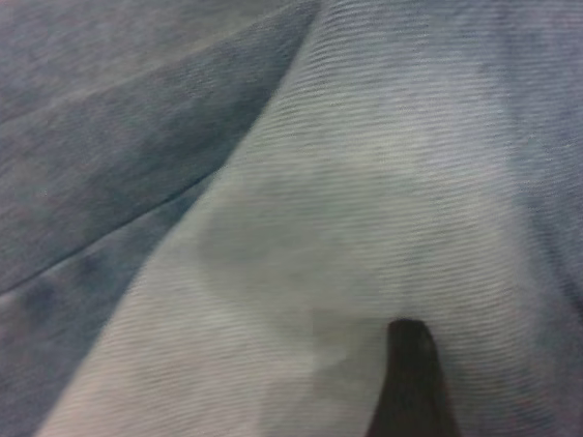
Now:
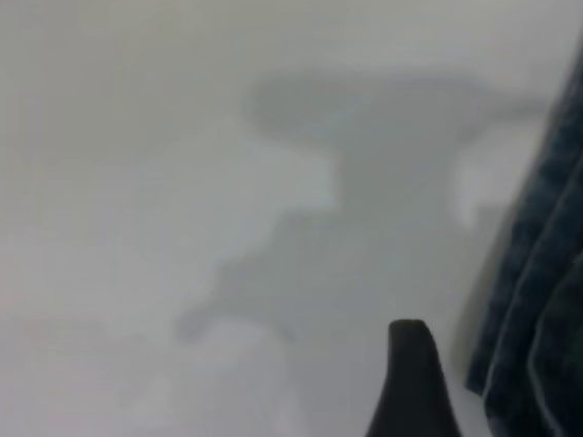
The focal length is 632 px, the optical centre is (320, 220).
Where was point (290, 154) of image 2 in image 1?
out of view
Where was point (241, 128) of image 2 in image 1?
out of view
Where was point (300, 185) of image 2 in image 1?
out of view
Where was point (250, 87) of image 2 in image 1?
out of view
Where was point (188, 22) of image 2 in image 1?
out of view
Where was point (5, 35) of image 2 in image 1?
out of view
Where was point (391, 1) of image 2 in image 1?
out of view
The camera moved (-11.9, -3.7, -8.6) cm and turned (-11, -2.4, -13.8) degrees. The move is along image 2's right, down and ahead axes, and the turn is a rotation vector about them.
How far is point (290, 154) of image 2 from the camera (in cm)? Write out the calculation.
In image 1: out of view, so can't triangulate
Depth by eye ≈ 24.4 cm
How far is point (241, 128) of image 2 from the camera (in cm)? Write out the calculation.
In image 1: out of view, so can't triangulate
Depth by eye ≈ 24.6 cm
